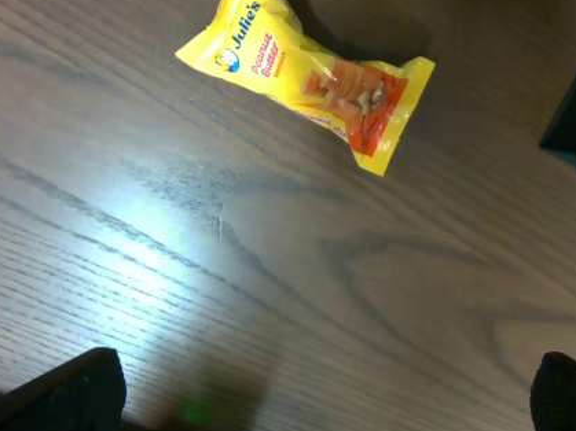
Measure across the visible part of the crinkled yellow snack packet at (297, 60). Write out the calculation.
Physical size ~ 10.9 cm
Edges: (215, 15), (407, 120)
Size in pixels = sqrt((407 - 215)**2 + (120 - 15)**2) = 219 px
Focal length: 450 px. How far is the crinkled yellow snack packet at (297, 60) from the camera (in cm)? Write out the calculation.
Distance = focal length * physical size / size in pixels = 450 * 10.9 / 219 = 22.4 cm
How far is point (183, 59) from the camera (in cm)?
23.1
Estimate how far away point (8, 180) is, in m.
0.243
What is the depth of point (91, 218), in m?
0.252
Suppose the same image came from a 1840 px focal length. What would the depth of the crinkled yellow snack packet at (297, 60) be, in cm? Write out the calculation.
Distance = focal length * physical size / size in pixels = 1840 * 10.9 / 219 = 91.6 cm
